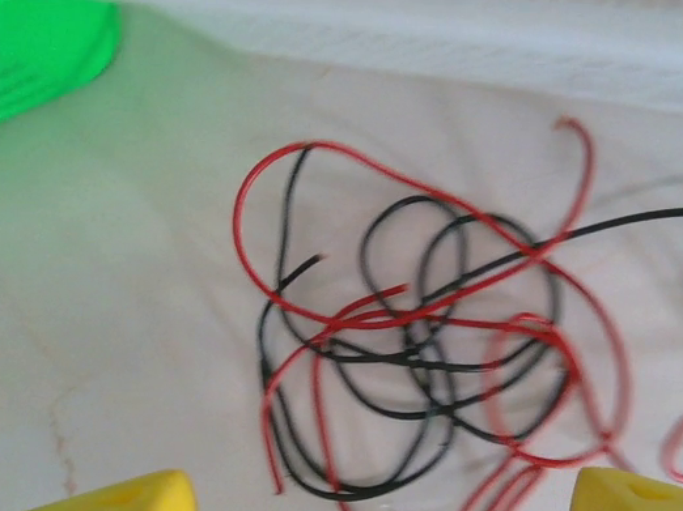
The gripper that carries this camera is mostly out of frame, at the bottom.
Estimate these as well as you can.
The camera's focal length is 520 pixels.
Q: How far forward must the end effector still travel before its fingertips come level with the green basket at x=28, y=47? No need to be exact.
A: About 16 centimeters.
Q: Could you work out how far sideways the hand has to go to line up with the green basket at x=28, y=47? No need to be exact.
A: Should be 14 centimeters left.
